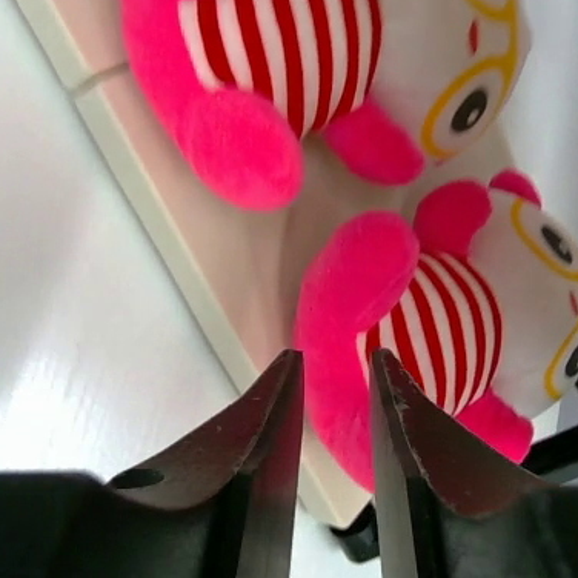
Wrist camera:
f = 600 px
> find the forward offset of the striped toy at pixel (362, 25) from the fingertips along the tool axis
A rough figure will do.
13 centimeters.
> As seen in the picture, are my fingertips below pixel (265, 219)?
Yes.
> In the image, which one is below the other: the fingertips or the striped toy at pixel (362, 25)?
The fingertips.
